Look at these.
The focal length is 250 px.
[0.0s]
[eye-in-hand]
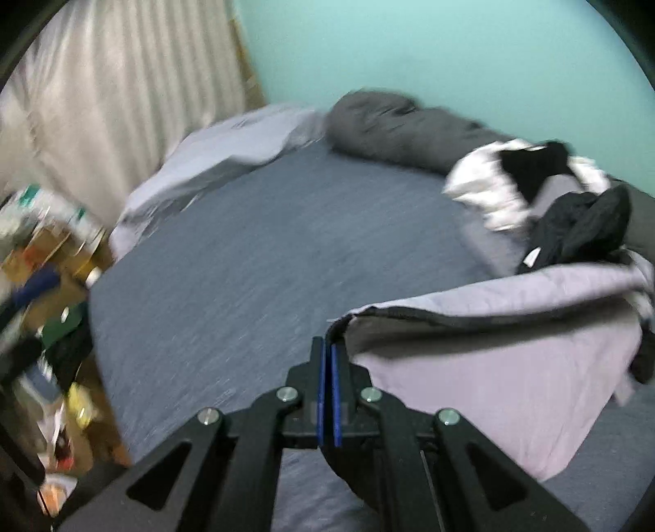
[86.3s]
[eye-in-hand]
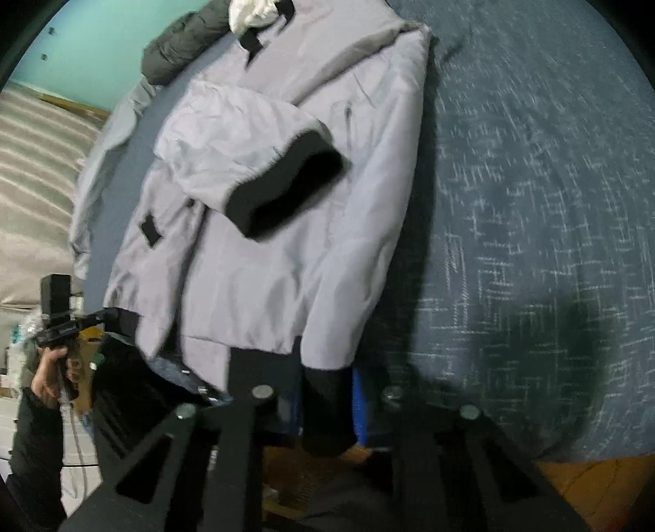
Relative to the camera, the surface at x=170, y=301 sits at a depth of 8.9 inches.
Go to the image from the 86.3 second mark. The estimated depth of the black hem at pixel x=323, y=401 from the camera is 3.7 inches.
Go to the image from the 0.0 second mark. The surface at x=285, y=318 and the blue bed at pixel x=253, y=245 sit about 9.4 inches from each other.
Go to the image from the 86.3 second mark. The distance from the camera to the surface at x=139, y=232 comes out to 13.1 inches.
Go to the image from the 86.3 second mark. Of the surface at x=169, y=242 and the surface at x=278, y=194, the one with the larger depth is the surface at x=169, y=242.
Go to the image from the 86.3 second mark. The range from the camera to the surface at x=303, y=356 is 4.2 inches.
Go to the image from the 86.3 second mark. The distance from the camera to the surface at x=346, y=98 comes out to 7.5 inches.
